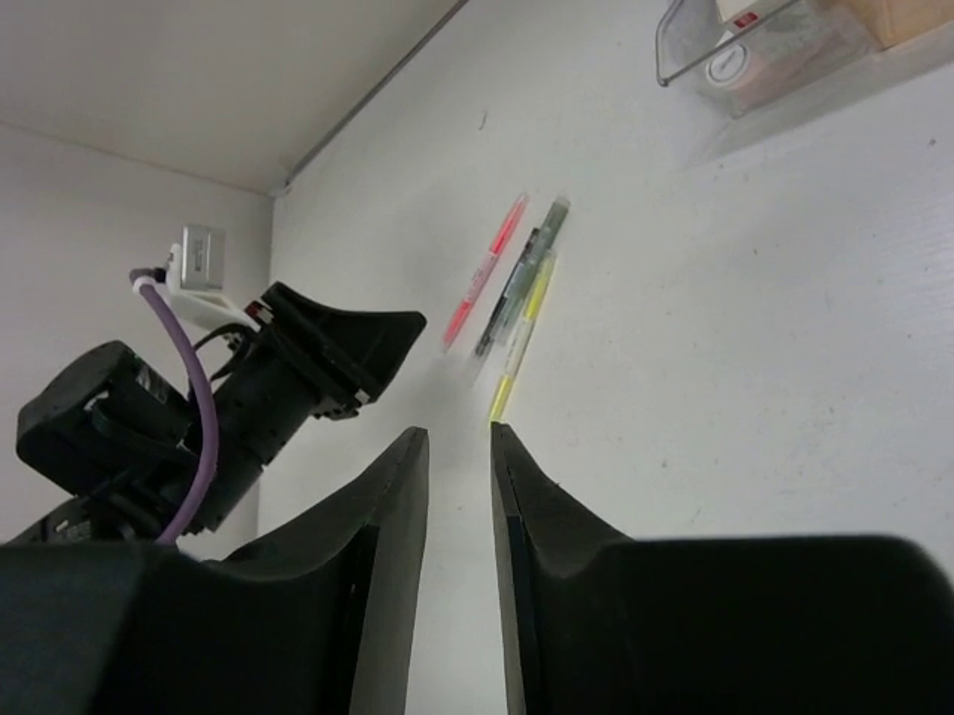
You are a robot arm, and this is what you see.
Operator: How far left or right should I steer the arm to line up with the grey-green pen near (555, 219)?
Robot: Right by 62 mm
Operator: you're the gripper. is the yellow-green pen near (541, 283) less than 200 mm from your fingertips? (Y/N)
Robot: N
Operator: Question for the scene: gripper goes 150 mm ahead in its facing direction — is the grey-green pen near (555, 219) still beyond it? (Y/N)
Robot: Y
